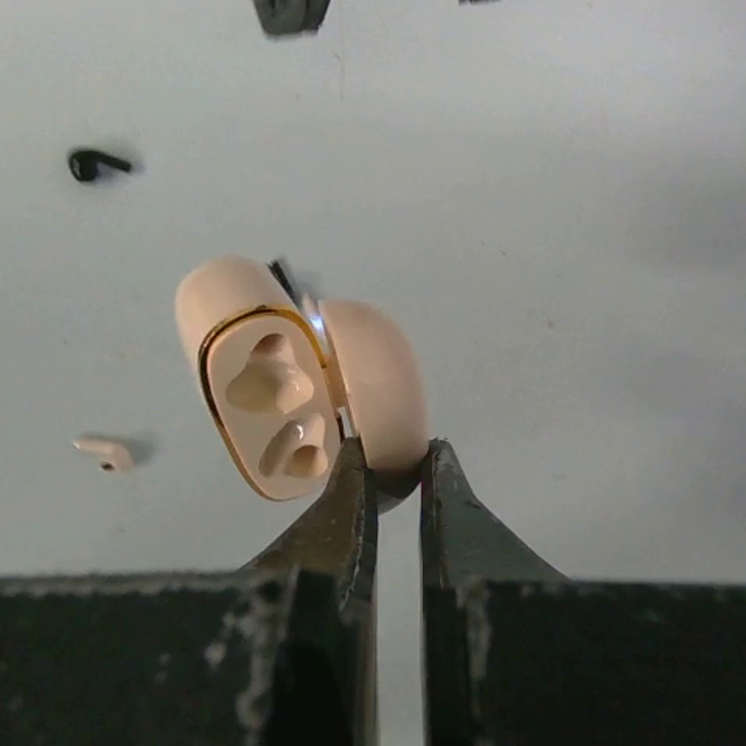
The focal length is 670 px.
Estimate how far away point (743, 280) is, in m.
0.501
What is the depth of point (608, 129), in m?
0.457
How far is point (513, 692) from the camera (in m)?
0.032
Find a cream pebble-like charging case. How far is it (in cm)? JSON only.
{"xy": [286, 379], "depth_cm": 12.3}
